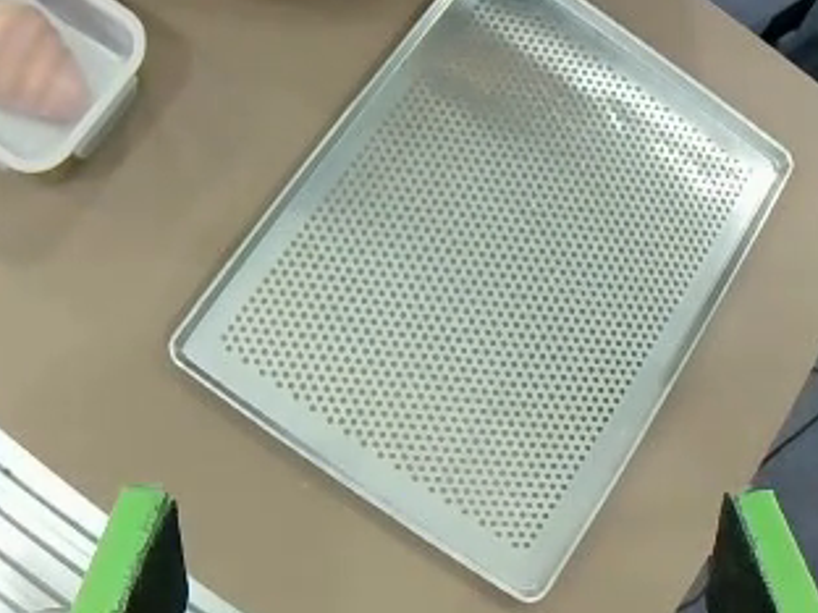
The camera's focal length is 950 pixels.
### How wide does the perforated metal tray located at x=462, y=313 measure? Tell me briefly.
Best guess: 30.4 cm.

### Give the depth of the bread located at x=9, y=48 relative to the camera. Tell me briefly.
Roughly 63.9 cm from the viewpoint.

### What's the z-distance of the perforated metal tray located at x=462, y=313 from the camera? Answer in a sentence.
It's roughly 66.4 cm from the lens.

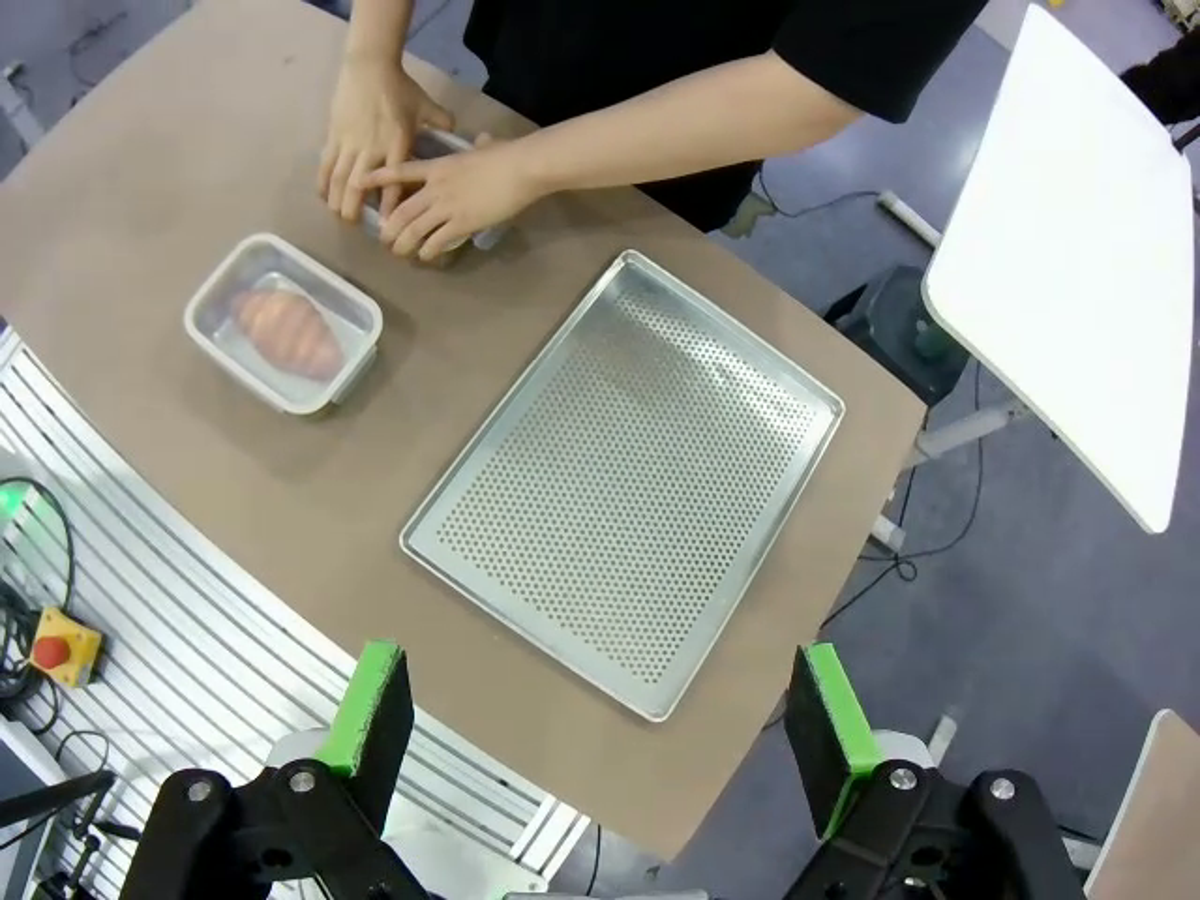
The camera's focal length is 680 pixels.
### Give the depth of the bread located at x=282, y=323 relative to the camera. Tell me briefly.
Roughly 61.0 cm from the viewpoint.

### What's the z-distance of the perforated metal tray located at x=610, y=514 from the camera? Answer in a sentence.
It's roughly 66.4 cm from the lens.

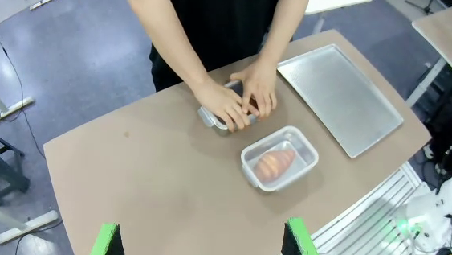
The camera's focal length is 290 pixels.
### Give the depth of the bread located at x=273, y=163 relative to the camera. Tell me briefly.
Roughly 74.3 cm from the viewpoint.

### What's the z-distance of the perforated tray located at x=344, y=99 from the camera? Answer in a sentence.
It's roughly 89.9 cm from the lens.

